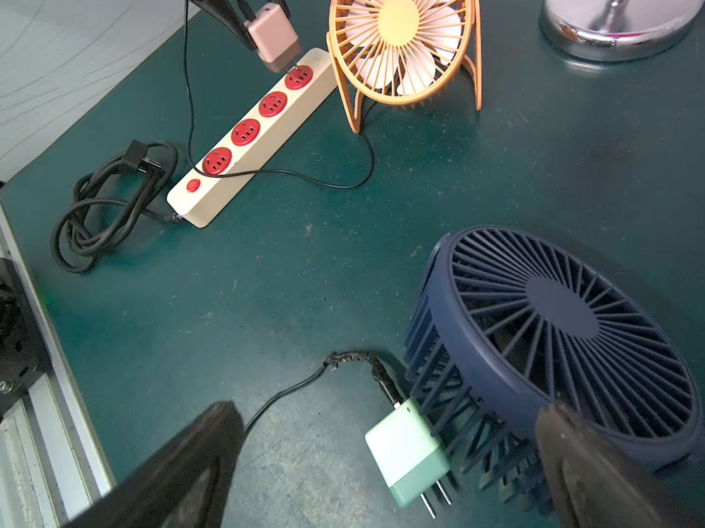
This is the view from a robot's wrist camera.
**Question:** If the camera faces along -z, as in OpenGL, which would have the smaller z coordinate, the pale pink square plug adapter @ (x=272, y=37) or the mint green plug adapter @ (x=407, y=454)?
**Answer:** the pale pink square plug adapter

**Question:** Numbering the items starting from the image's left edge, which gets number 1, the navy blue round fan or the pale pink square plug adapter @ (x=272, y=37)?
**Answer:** the pale pink square plug adapter

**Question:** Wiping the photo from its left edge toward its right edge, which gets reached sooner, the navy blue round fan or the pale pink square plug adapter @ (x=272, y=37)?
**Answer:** the pale pink square plug adapter

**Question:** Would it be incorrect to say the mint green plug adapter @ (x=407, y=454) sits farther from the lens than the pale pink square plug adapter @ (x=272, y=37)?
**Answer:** yes

